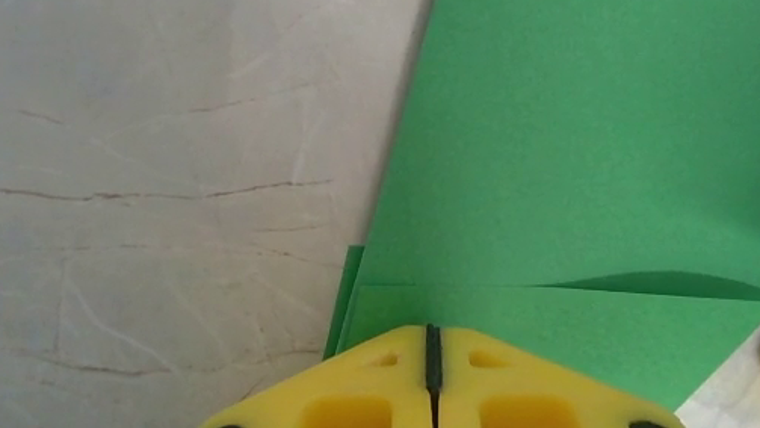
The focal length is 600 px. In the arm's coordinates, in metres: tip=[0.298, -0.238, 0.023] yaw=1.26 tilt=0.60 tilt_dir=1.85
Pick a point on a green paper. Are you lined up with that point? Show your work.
Green paper: at (600, 118)
Going straight down, the gripper lands at: (417, 346)
Gap right in the image ≈ 0.037 m
Gap up in the image ≈ 0.036 m
Image right, in the arm's axes = (cos(yaw), sin(yaw)) = (cos(1.26), sin(1.26)) = (0.306, 0.952)
Image up, in the arm's axes = (-sin(yaw), cos(yaw)) = (-0.952, 0.306)
Move = gap right × image right + gap up × image up = 0.037 × (0.306, 0.952) + 0.036 × (-0.952, 0.306) = (-0.023, 0.046) m
Goal = tip + move = (0.298, -0.238) + (-0.023, 0.046) = (0.275, -0.192) m
Distance to move = √((-0.023)² + 0.046²) = 0.051 m
Lined up (within 0.02 m)? 0.051 ≥ 0.02, so no
